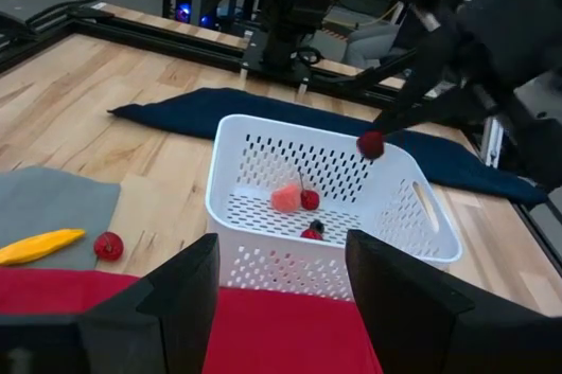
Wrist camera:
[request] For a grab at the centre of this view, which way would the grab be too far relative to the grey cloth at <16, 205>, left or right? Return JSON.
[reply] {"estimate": "right"}
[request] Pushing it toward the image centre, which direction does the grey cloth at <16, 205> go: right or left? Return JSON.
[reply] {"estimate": "right"}
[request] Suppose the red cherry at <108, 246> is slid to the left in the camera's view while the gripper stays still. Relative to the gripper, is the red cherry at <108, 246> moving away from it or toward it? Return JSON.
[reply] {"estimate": "away from it"}
